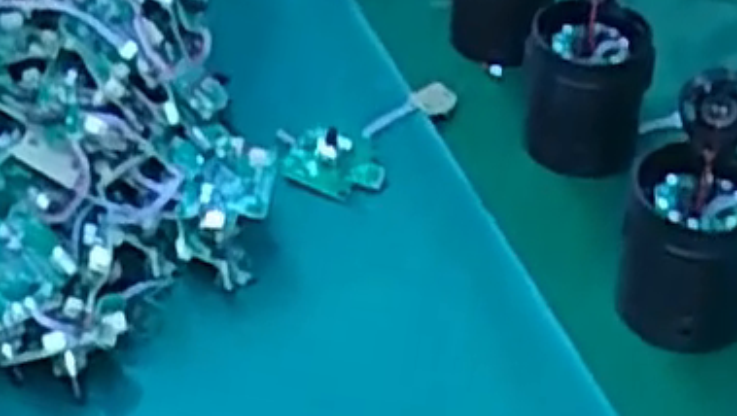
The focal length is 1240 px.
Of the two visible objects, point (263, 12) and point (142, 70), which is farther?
point (263, 12)

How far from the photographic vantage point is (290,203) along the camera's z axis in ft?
1.816

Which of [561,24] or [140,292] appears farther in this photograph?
[561,24]

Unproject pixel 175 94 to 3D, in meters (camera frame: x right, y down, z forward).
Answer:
(-0.083, -0.050, 0.546)

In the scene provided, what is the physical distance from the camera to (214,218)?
49.0cm

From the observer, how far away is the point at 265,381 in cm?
48.1

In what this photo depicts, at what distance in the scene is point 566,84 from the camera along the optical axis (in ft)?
1.796

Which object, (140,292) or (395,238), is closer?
(140,292)

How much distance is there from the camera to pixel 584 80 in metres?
0.540

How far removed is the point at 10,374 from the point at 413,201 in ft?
0.590

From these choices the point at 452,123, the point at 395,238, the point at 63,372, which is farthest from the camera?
the point at 452,123

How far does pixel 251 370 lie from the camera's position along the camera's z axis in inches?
19.07

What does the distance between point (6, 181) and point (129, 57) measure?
0.262 feet

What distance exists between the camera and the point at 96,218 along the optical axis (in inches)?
19.64

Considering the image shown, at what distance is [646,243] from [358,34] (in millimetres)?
217

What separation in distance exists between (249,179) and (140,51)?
8.3cm

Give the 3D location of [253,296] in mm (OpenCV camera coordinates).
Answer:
(-46, 35, 506)

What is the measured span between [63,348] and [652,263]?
21.7 centimetres

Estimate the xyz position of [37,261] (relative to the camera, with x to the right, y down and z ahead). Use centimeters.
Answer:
(-12.5, 2.0, 48.3)

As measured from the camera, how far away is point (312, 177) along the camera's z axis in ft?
1.838

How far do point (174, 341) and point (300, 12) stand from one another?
0.218 meters

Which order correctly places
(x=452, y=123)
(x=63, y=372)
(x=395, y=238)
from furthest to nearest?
(x=452, y=123) > (x=395, y=238) > (x=63, y=372)

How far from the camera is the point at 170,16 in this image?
0.560 metres
